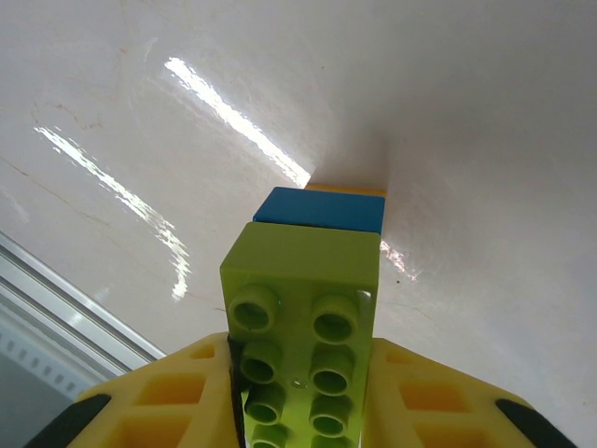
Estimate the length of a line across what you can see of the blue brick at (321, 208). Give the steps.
Physical span ≈ 3.2 cm
Endpoints: (263, 203), (382, 215)
Span in pixels = √((382 - 263)² + (215 - 203)²) = 120 px
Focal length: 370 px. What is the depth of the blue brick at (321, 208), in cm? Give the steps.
Depth = focal length · physical span / span in pixels = 370 · 3.2 / 120 = 9.9 cm
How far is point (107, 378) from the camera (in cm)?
26.9
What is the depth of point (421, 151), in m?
0.129
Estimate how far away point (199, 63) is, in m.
0.134
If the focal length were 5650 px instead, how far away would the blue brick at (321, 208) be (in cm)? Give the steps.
Depth = focal length · physical span / span in pixels = 5650 · 3.2 / 120 = 150.7 cm
